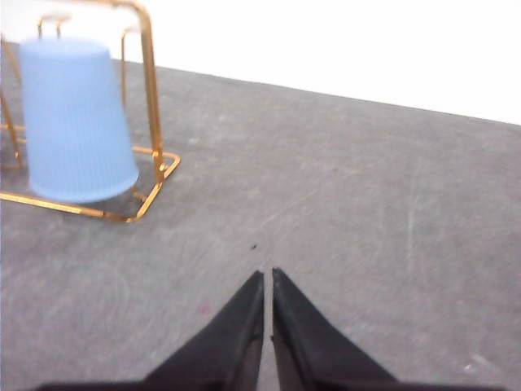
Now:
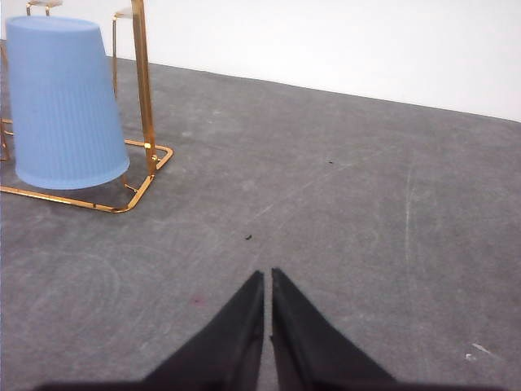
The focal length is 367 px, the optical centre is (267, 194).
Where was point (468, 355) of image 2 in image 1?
[468, 367]
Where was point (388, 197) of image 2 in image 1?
[392, 206]
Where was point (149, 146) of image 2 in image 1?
[156, 154]
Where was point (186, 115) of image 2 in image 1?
[192, 121]
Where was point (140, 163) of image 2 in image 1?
[148, 171]
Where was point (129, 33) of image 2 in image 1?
[136, 37]
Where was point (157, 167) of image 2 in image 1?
[165, 175]
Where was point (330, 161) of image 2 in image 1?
[335, 168]
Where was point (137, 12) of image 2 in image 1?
[147, 28]
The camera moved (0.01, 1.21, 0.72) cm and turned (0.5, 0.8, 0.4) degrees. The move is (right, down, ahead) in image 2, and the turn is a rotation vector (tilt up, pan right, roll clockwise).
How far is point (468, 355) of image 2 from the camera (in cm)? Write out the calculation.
In image 1: (468, 367)
Lens distortion: small
Without the rotation = (468, 367) rotated by (-0.5, -0.8, -0.4) degrees = (463, 368)
Disparity in y = 368 - 355 = 13 px
Pixels from centre = 368 - 194 = 174 px
Depth = (focal length * move down - pixels from centre * move ahead) / disparity = (367 * 1.21 - 174 * 0.72) / 13 = (444.07 - 125.28) / 13 = 318.79 / 13 = 24.5 cm
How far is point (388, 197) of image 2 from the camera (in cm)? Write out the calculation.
In image 1: (392, 206)
Lens distortion: small
Without the rotation = (392, 206) rotated by (-0.5, -0.8, -0.4) degrees = (386, 208)
Disparity in y = 208 - 197 = 11 px
Pixels from centre = 208 - 194 = 14 px
Depth = (focal length * move down - pixels from centre * move ahead) / disparity = (367 * 1.21 - 14 * 0.72) / 11 = (444.07 - 10.08) / 11 = 433.99 / 11 = 39.5 cm
